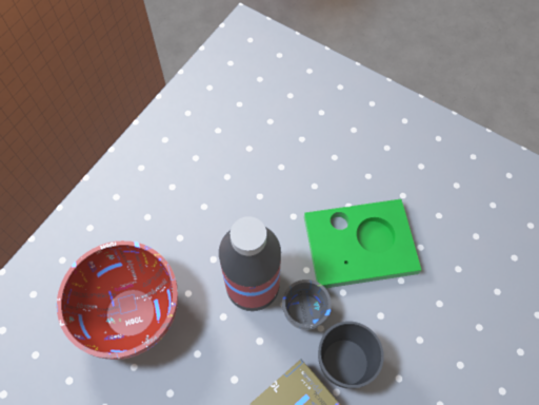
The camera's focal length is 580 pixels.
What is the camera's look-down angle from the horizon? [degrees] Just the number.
65
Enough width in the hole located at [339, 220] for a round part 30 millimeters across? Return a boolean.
False
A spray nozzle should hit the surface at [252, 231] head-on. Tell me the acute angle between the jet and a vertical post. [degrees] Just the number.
0
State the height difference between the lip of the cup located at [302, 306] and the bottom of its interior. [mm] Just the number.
30
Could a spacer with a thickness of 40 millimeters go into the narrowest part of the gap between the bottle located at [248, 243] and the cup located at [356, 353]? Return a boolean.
True
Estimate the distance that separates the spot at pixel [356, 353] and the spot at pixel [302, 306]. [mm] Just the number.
71
